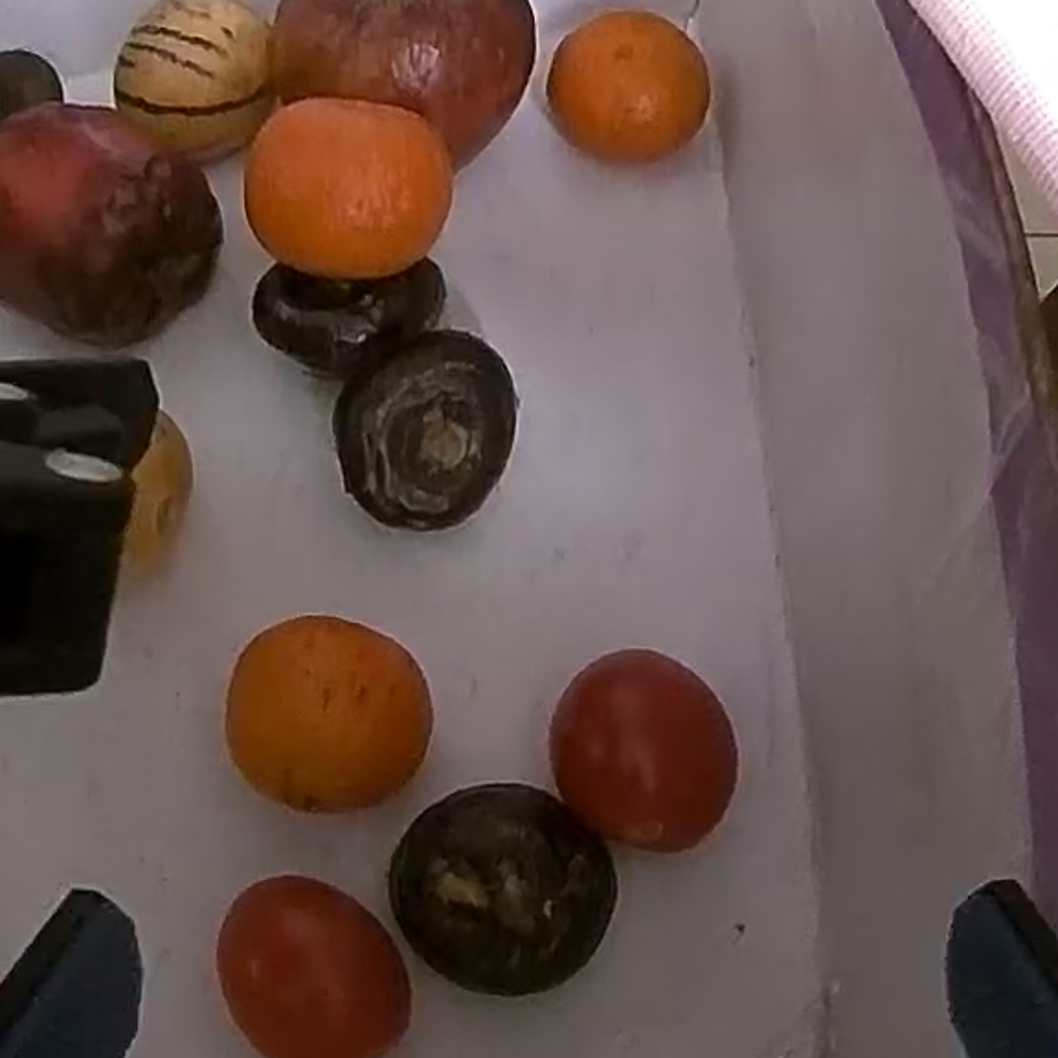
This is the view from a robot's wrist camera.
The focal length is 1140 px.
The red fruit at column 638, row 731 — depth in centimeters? 21.2 centimeters
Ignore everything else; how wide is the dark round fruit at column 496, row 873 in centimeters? 4.3 centimeters
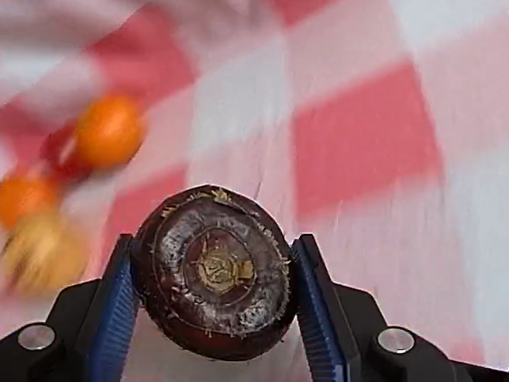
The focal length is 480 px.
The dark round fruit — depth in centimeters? 10.6 centimeters
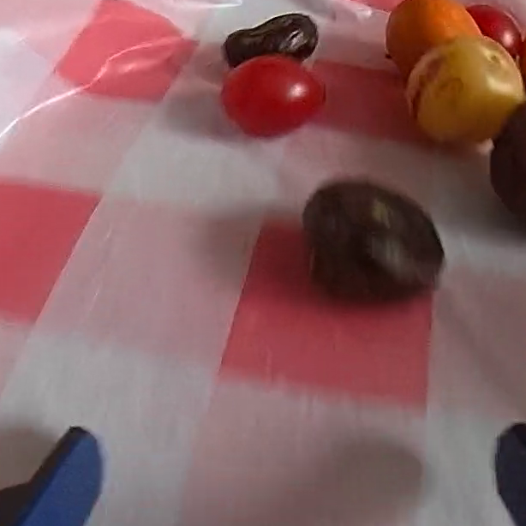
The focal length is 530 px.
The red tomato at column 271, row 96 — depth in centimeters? 17.9 centimeters
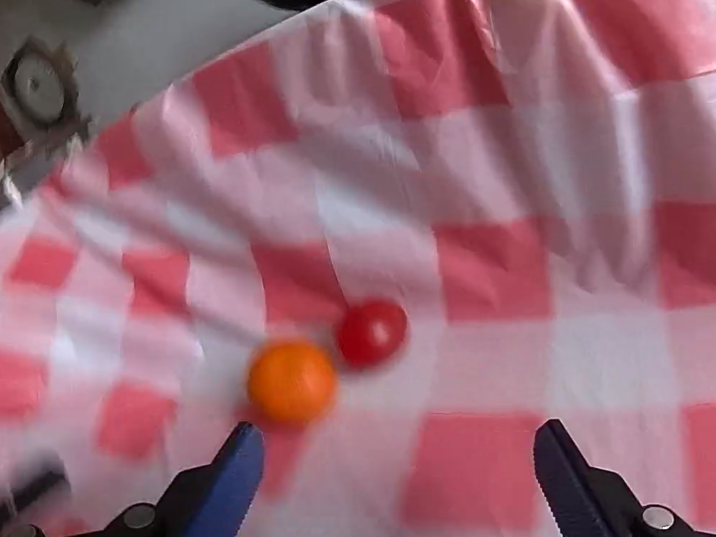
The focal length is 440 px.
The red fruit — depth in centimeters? 21.6 centimeters
